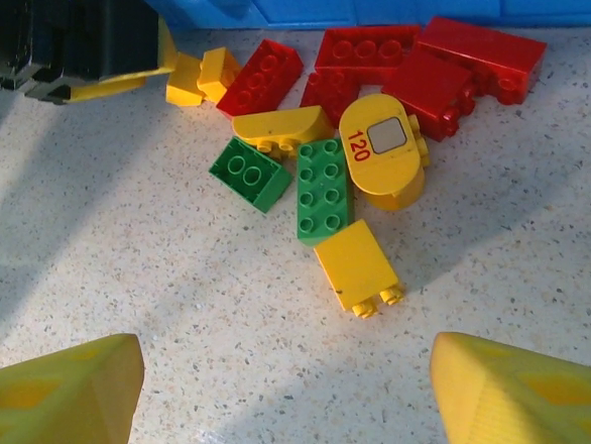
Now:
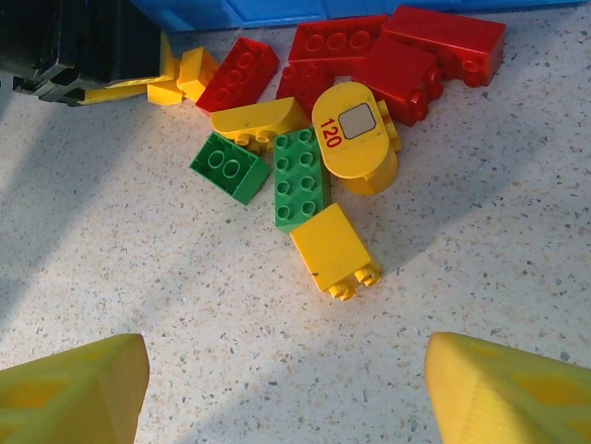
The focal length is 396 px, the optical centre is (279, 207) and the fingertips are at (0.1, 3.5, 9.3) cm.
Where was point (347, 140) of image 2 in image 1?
[375, 155]
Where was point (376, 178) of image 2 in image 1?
[404, 195]
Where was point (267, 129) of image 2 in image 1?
[291, 137]
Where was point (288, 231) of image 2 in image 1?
[311, 245]
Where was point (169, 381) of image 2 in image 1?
[181, 389]
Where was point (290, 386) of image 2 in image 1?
[307, 402]
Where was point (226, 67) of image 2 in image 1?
[249, 69]
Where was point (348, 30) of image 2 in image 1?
[378, 39]
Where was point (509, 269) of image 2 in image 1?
[538, 296]
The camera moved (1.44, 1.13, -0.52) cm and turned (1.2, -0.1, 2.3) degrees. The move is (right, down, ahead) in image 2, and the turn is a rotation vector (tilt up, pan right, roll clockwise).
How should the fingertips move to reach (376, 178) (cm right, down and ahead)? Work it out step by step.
In image 1: (404, 195)
Lens distortion: small
Without the rotation = (404, 195) rotated by (-1.2, 0.1, -2.3) degrees = (404, 198)
Disparity in x = 404 - 376 = 28 px
Pixels from centre = 404 - 279 = 125 px
Depth = (focal length * move right - pixels from centre * move ahead) / disparity = (396 * 1.44 - 125 * (-0.52)) / 28 = (570.24 - (-65)) / 28 = 635.24 / 28 = 22.7 cm
Right of the camera = (x - centre x) * depth / focal length = (376 - 279) * 22.7 / 396 = 5.6 cm
Down from the camera = (y - centre y) * depth / focal length = (178 - 207) * 22.7 / 396 = -1.7 cm
Offset = (right, down, depth) - fingertips = (5.6, -1.7, 22.7) - (0.1, 3.5, 9.3) = (5.5, -5.2, 13.4) cm
If I closed now, would that point be between the fingertips? no
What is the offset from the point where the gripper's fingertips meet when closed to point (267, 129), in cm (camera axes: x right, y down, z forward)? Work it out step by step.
In image 1: (291, 137)
Lens distortion: small
Without the rotation = (291, 137) rotated by (-1.2, 0.1, -2.3) degrees = (289, 145)
Disparity in x = 289 - 267 = 22 px
Pixels from centre = 289 - 279 = 10 px
Depth = (focal length * move right - pixels from centre * move ahead) / disparity = (396 * 1.44 - 10 * (-0.52)) / 22 = (570.24 - (-5.2)) / 22 = 575.44 / 22 = 26.2 cm
Right of the camera = (x - centre x) * depth / focal length = (267 - 279) * 26.2 / 396 = -0.8 cm
Down from the camera = (y - centre y) * depth / focal length = (129 - 207) * 26.2 / 396 = -5.2 cm
Offset = (right, down, depth) - fingertips = (-0.8, -5.2, 26.2) - (0.1, 3.5, 9.3) = (-0.9, -8.7, 16.9) cm
If I closed now, would that point be between the fingertips? no
